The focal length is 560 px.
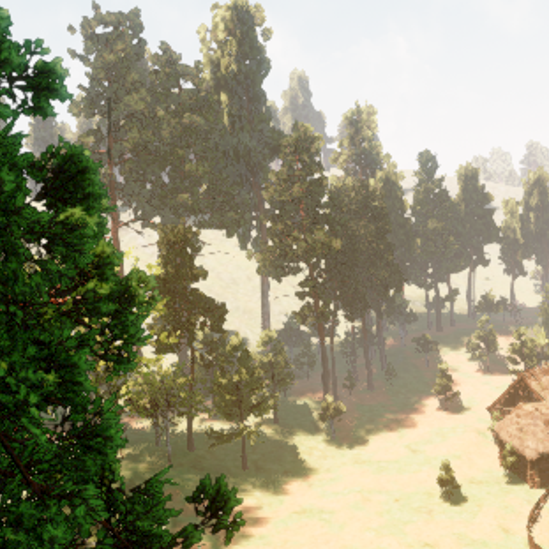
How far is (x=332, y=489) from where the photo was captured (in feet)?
180

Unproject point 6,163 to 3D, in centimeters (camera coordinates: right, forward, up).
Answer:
(-400, 826, 167)

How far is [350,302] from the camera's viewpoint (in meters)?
75.7

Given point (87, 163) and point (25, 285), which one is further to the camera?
point (87, 163)

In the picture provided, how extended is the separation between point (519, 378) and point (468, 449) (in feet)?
30.8

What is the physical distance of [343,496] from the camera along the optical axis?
5302 centimetres

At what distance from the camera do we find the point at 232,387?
59.3 m

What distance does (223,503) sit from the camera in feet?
38.5

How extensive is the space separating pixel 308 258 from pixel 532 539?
3618 centimetres

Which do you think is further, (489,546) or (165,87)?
(165,87)

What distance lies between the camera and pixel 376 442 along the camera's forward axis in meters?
65.9

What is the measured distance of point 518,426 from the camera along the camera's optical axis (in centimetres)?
5509

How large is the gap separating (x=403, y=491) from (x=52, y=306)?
167 feet

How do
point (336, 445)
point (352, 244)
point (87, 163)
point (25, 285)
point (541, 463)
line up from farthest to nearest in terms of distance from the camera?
point (352, 244) → point (336, 445) → point (541, 463) → point (87, 163) → point (25, 285)

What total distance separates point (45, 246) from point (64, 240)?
3.48 feet

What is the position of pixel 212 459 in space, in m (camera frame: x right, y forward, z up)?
(-6.62, 60.15, -19.40)

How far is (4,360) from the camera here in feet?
23.7

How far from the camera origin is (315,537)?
153 ft

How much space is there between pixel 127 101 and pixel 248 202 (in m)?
20.8

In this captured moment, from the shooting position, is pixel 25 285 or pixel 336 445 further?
pixel 336 445

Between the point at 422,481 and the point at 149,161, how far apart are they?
4925 cm

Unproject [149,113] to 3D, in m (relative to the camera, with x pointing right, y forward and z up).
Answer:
(-16.99, 74.99, 21.79)

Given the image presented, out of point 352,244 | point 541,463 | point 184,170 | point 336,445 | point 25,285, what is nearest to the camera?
point 25,285
